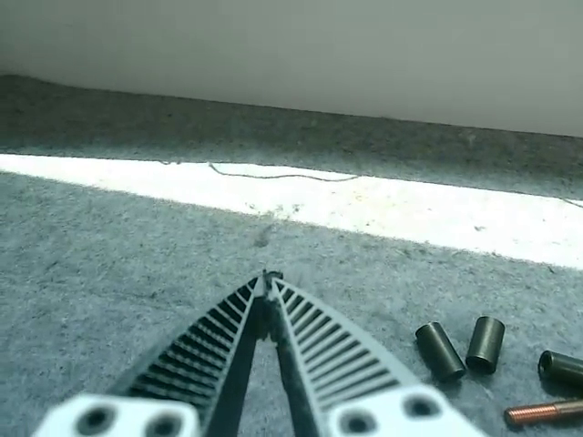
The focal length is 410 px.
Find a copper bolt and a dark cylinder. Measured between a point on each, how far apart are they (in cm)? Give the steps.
Copper bolt: at (525, 414), depth ≈ 23.8 cm
Dark cylinder: at (440, 355), depth ≈ 25.5 cm
Gap in the image plane ≈ 5.2 cm
Depth gap = 25.5 − 23.8 = 1.7 cm
Straight-line distance = √(gap in the image plane² + depth gap²) = √(5.2² + 1.7²) = 5.5 cm
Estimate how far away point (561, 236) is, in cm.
35.1
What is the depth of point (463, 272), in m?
0.321
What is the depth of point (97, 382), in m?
0.253
